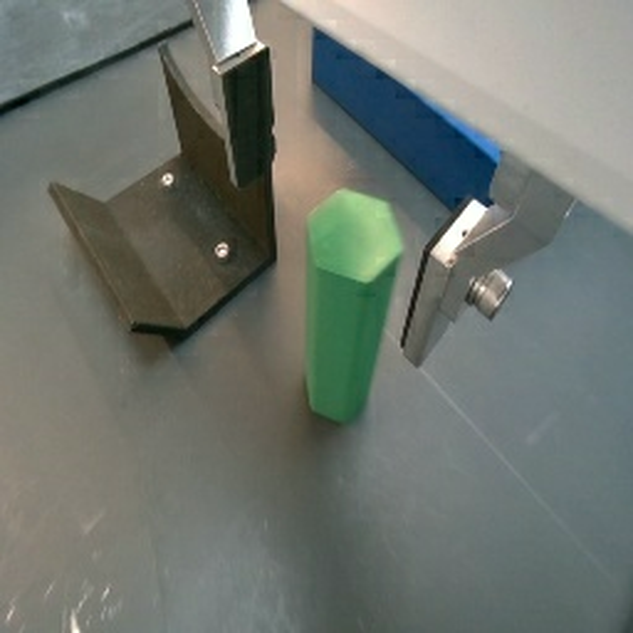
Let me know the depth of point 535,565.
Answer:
7.7 in.
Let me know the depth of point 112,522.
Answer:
8.0 in.
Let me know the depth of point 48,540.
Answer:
7.8 in.
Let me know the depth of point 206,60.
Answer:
15.8 in.
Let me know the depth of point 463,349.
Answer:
9.9 in.
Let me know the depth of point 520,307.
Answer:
10.5 in.
